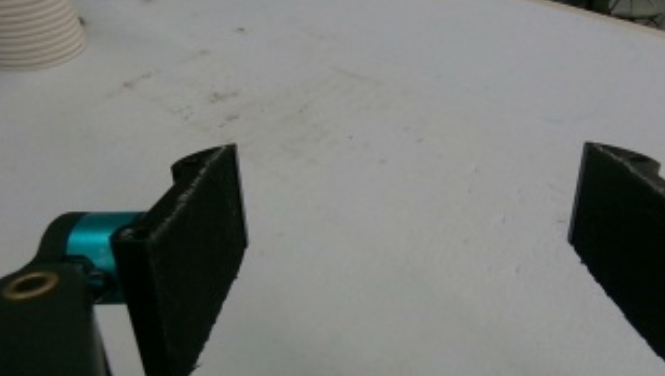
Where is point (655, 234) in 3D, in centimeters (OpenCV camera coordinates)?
(5.9, 0.8, 8.0)

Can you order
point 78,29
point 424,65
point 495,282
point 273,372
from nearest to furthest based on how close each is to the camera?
point 273,372, point 495,282, point 424,65, point 78,29

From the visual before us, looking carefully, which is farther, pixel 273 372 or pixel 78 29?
pixel 78 29

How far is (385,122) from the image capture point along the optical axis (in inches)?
12.45

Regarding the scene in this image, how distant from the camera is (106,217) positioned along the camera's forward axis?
87 millimetres

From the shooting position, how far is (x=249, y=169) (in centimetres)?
28.3

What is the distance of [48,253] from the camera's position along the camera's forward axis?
8.2cm

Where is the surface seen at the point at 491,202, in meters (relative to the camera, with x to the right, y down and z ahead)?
(0.088, 0.008, 0.254)

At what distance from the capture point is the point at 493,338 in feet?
0.632

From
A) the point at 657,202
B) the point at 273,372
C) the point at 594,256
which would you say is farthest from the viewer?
the point at 273,372

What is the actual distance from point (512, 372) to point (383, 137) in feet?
0.545

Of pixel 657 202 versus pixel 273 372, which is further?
pixel 273 372

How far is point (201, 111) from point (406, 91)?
0.479 feet

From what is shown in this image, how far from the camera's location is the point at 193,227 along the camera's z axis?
0.087m

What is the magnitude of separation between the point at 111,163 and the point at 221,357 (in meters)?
0.156

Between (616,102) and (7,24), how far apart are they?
0.450 metres

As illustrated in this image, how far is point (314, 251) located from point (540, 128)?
7.09 inches

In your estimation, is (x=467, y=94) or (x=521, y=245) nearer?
(x=521, y=245)

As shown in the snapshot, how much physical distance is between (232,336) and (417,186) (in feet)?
0.422

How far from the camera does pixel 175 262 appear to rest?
0.079 metres

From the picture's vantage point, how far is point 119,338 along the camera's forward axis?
202 millimetres

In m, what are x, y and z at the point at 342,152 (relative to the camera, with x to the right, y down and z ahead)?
(0.007, -0.022, 0.292)

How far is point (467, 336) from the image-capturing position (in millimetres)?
194
